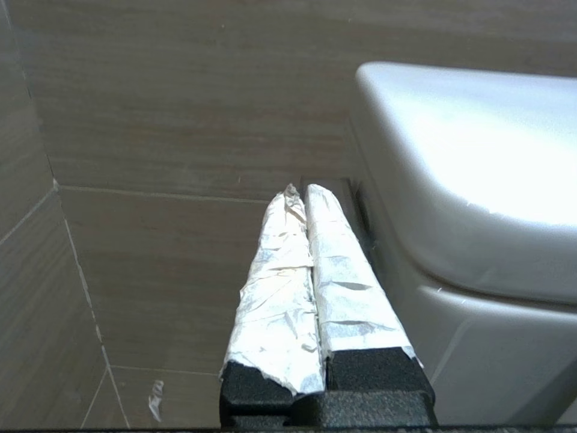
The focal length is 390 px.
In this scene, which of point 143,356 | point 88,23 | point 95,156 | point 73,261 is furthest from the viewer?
point 143,356

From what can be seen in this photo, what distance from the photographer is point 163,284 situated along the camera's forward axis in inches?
18.91

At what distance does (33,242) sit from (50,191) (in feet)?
0.18

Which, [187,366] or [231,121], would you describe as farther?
[187,366]

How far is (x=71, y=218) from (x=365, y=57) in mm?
343

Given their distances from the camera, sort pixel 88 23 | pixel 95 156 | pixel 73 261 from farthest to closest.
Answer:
pixel 73 261, pixel 95 156, pixel 88 23

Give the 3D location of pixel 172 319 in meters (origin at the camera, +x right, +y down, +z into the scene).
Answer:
(-0.154, 0.138, 0.516)

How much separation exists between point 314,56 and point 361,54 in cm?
4.0

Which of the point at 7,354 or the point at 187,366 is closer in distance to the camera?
the point at 7,354

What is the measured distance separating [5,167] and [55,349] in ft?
0.76

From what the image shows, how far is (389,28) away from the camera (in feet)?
1.08

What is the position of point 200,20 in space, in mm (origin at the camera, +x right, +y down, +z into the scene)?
(-72, -161, 321)

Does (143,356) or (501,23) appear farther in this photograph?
(143,356)

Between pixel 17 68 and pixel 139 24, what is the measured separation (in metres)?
0.12

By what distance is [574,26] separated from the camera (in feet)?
1.10

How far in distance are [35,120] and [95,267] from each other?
0.18 m

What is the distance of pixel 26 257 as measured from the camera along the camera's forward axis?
0.38 meters

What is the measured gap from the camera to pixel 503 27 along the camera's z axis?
0.33 meters

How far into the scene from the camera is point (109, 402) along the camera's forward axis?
601 mm

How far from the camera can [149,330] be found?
52.4 cm

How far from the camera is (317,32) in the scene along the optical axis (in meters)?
0.33

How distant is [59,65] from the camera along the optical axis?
0.33 meters

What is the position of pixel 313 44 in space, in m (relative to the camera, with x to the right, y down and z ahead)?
(0.021, -0.144, 0.334)
